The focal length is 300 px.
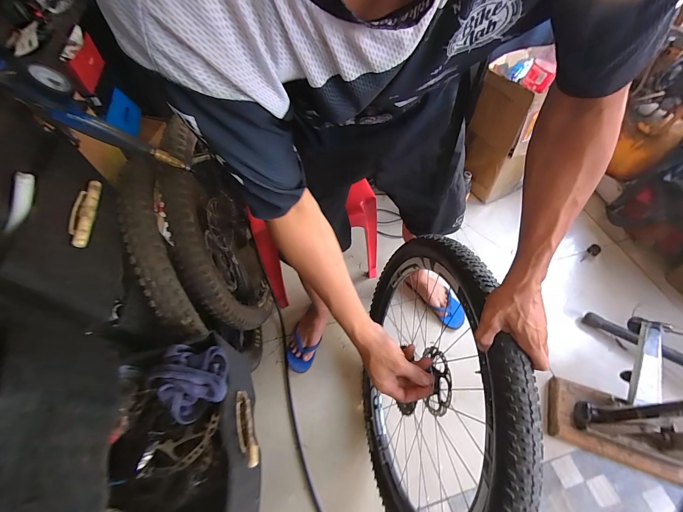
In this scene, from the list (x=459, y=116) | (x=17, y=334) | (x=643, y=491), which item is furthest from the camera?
(x=643, y=491)

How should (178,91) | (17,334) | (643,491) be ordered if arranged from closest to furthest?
1. (178,91)
2. (17,334)
3. (643,491)

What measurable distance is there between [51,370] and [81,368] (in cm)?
5.6

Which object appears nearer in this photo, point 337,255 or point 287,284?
point 337,255

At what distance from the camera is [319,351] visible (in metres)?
1.065

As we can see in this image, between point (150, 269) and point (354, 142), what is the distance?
18.12 inches

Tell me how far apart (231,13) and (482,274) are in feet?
1.578

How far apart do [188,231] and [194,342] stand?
0.246 meters

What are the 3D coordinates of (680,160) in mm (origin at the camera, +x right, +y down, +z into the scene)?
(1272, -358, 1131)

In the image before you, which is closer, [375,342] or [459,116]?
[375,342]

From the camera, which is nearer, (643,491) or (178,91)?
(178,91)

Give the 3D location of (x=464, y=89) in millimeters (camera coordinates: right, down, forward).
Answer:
(221, -300, 541)

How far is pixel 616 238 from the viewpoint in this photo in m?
1.288

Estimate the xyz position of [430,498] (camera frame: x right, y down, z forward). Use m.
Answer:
(0.179, 0.489, 0.607)

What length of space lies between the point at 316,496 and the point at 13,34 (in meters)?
1.285

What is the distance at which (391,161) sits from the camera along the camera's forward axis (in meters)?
0.606

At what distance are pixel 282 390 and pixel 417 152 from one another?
88.1 cm

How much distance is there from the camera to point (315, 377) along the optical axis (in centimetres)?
102.7

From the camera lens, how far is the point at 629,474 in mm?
853

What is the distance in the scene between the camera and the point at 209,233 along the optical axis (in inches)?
34.96

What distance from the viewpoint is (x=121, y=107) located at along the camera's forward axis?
3.175 feet

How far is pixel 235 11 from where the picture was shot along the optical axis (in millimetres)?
202

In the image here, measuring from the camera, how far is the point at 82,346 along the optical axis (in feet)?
1.474
